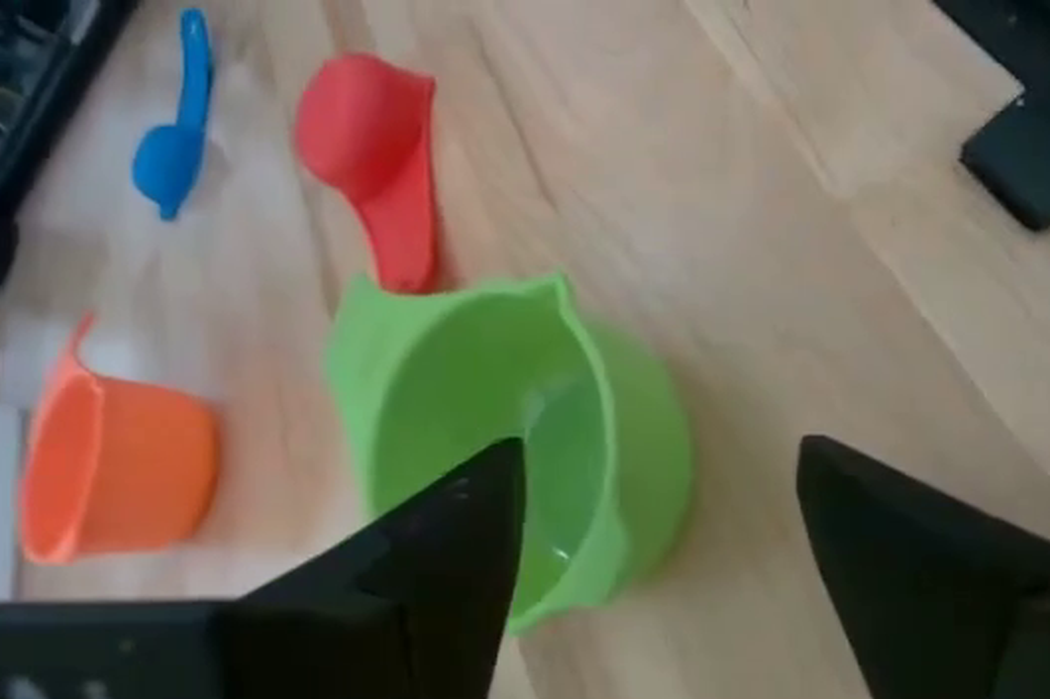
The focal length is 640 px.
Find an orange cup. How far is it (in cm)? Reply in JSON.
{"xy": [121, 454], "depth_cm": 27.0}
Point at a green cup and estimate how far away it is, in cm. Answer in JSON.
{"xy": [470, 367], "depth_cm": 17.4}
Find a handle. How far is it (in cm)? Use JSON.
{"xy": [197, 48], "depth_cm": 41.1}
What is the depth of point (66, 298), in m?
0.498
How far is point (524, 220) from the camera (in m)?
0.220
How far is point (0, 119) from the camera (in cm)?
61.7
